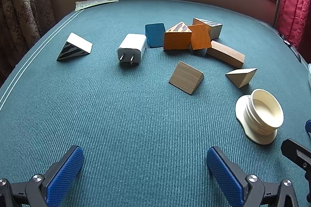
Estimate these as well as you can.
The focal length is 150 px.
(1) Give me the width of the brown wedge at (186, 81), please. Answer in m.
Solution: Something like 0.032 m.
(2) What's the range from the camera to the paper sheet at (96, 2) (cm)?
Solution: The paper sheet at (96, 2) sits about 39.4 cm away.
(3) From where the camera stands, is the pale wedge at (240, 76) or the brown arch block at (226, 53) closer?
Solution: It looks like the pale wedge is nearer.
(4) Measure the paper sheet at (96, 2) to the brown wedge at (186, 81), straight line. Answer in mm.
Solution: It comes to 457 mm.
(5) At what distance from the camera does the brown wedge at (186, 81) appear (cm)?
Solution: Approximately 15.4 cm.
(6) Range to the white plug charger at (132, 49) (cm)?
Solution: Roughly 17.1 cm.
